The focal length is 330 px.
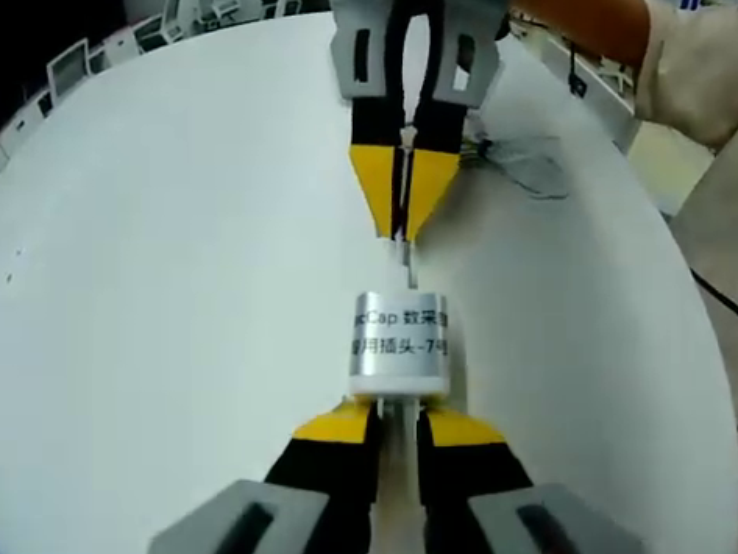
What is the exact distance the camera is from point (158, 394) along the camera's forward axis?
0.453 feet

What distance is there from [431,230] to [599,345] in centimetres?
11.6

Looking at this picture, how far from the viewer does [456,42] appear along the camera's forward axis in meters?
0.110

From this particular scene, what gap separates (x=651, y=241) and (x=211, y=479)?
0.304 metres

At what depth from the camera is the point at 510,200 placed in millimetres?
197

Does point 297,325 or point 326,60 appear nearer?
point 297,325

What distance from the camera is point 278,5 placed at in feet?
4.917

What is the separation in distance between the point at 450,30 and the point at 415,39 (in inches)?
14.73

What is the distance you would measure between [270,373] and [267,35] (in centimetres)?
60.3

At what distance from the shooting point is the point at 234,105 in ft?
0.969

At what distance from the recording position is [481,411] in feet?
0.427

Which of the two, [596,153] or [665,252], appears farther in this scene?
[596,153]

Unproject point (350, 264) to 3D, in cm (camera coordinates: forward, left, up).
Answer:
(17.6, 1.0, 0.7)

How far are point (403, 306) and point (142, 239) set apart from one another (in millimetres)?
198

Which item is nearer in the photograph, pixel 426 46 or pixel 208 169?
pixel 208 169

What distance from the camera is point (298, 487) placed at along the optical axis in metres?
0.064

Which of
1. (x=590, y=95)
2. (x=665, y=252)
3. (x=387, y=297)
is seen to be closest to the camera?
(x=387, y=297)

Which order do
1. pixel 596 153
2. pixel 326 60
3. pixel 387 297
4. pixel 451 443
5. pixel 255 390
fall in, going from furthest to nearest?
pixel 326 60 → pixel 596 153 → pixel 255 390 → pixel 387 297 → pixel 451 443

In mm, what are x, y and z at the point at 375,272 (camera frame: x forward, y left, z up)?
(173, -3, 2)

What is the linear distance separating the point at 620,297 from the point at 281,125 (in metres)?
0.290

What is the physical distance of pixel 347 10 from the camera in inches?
4.31

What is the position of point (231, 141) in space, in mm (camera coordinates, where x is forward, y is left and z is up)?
(254, 123, 117)

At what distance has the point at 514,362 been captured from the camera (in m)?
0.140
